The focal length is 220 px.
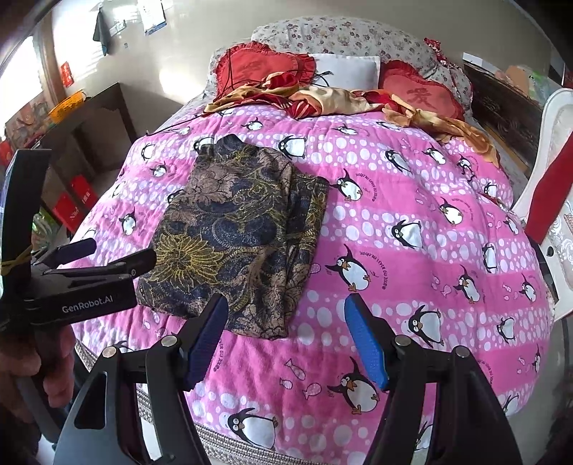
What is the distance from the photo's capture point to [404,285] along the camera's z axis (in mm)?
241

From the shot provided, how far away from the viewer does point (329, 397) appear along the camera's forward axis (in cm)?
17.5

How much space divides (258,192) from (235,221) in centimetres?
5.9

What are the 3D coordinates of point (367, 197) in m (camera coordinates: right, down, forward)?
(0.123, -0.064, 0.315)

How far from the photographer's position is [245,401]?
0.580 ft

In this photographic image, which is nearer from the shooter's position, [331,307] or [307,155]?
[331,307]

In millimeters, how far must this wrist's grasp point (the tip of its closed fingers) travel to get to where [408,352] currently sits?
78

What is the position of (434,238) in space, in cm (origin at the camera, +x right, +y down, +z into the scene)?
(22.2, -0.3, 27.9)

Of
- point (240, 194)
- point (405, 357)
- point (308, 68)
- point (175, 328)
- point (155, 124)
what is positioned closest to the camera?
point (405, 357)

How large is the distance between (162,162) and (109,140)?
1800 millimetres

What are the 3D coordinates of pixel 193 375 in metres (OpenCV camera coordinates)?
(-0.035, 0.050, 0.065)

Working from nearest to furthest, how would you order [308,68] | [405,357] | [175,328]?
[405,357] → [175,328] → [308,68]

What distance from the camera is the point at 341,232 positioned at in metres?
0.293

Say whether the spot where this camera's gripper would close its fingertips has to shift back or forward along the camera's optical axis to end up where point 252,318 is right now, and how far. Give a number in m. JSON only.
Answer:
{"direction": "forward", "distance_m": 0.071}

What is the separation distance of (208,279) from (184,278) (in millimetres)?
31

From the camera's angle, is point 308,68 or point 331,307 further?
point 308,68

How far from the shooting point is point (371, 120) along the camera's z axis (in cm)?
41.6

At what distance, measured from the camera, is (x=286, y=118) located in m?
0.441

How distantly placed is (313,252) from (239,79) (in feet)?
2.756

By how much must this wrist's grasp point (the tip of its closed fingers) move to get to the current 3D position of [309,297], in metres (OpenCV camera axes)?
(0.024, 0.030, 0.116)

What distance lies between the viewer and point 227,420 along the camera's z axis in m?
0.162

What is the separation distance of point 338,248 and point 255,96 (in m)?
0.417

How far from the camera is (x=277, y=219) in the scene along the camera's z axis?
263 millimetres

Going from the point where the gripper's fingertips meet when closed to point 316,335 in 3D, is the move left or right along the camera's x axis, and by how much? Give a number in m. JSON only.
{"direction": "right", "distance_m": 0.030}

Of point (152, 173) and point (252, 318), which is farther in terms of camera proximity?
point (152, 173)

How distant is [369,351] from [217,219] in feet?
0.814

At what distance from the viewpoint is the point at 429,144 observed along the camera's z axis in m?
0.358
